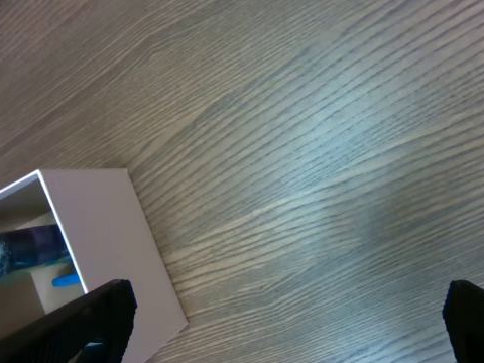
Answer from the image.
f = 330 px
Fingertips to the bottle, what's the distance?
31.7 centimetres
